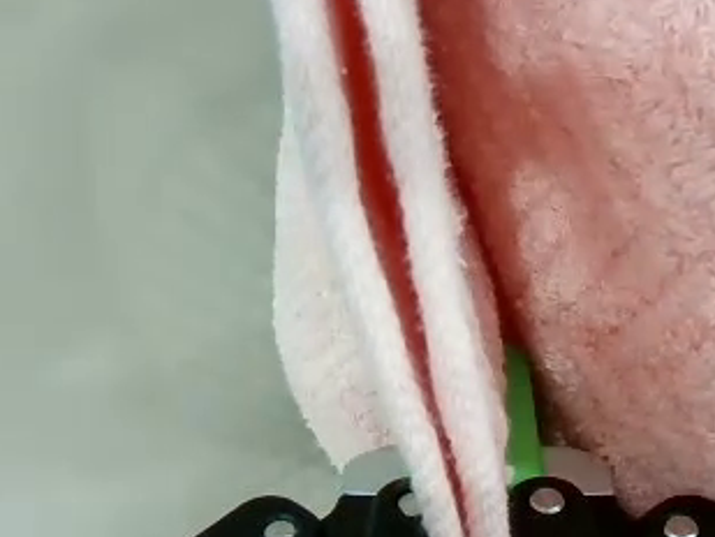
Question: Is the surface at (x=197, y=496) further back in the scene than the surface at (x=61, y=177)? Reply YES or NO.
Answer: YES

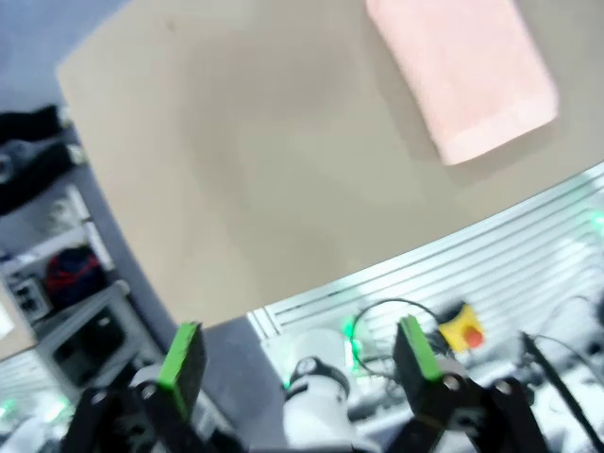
Question: Is the surface at (x=80, y=31) further back in the scene than the surface at (x=356, y=309)? Reply YES or NO.
Answer: YES

